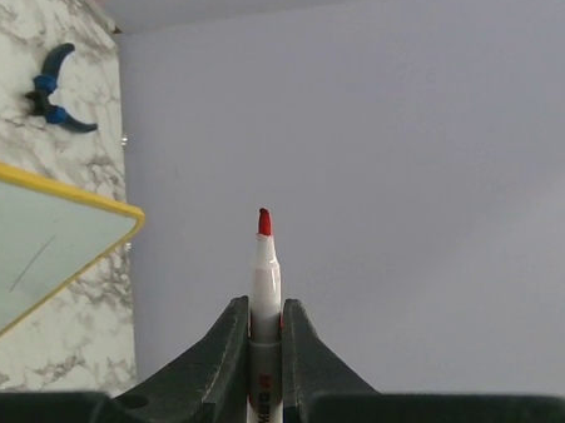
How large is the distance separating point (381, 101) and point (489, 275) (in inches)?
12.65

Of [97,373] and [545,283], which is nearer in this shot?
[97,373]

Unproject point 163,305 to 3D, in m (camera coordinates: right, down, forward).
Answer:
(-0.194, 0.155, 0.793)

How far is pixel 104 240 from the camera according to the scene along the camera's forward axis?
0.311 meters

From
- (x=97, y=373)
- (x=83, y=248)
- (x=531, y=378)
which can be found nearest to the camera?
(x=83, y=248)

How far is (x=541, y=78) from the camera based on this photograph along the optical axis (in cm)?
76.9

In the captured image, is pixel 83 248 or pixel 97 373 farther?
pixel 97 373

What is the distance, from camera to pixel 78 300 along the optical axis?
0.606m

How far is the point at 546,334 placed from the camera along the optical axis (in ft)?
2.324

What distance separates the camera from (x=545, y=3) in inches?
31.04

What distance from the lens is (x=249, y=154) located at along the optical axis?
2.682ft

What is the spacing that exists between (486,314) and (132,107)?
0.669 metres

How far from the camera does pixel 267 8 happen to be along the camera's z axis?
33.19 inches

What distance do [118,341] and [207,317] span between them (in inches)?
5.58

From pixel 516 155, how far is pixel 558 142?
0.065 meters

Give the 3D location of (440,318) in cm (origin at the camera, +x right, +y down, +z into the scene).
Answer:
(24.0, 16.3, 73.3)

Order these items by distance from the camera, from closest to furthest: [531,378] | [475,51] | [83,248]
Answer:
1. [83,248]
2. [531,378]
3. [475,51]

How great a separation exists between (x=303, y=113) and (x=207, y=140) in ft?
0.545

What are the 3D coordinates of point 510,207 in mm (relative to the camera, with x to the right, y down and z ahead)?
(348, -6, 744)

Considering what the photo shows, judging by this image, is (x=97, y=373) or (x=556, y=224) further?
(x=556, y=224)

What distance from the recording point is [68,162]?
0.629 m

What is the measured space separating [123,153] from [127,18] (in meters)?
0.229

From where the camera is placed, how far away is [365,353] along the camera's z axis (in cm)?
74.0
